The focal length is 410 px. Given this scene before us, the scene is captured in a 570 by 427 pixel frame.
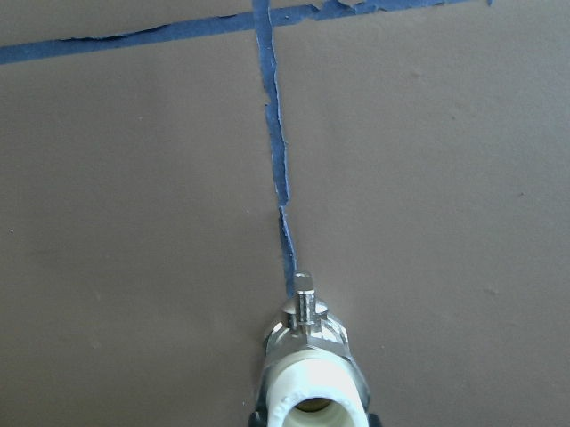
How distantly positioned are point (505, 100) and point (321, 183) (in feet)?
0.363

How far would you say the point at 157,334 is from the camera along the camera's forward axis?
0.233m

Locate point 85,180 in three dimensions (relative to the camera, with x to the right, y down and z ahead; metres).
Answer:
(-0.113, -0.020, 0.235)

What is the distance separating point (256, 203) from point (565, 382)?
0.197 meters

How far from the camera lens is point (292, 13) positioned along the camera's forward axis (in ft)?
0.756

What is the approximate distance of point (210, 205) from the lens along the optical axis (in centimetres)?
23.2

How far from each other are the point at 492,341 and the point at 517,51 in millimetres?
160

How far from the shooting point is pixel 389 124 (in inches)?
9.00

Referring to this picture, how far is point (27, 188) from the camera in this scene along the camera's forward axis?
23.6cm

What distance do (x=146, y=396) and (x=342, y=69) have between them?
213 mm

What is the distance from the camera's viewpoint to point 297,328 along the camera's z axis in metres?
0.196

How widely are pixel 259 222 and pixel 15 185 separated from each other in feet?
0.464

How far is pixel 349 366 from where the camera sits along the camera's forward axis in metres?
0.169

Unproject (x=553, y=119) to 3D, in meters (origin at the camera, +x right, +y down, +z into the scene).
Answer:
(0.147, -0.053, 0.226)

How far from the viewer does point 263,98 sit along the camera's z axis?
0.758 ft

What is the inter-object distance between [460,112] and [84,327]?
24.3 cm

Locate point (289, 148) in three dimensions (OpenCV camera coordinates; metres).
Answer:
(0.002, -0.038, 0.231)

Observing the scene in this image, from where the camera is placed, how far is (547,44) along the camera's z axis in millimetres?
226
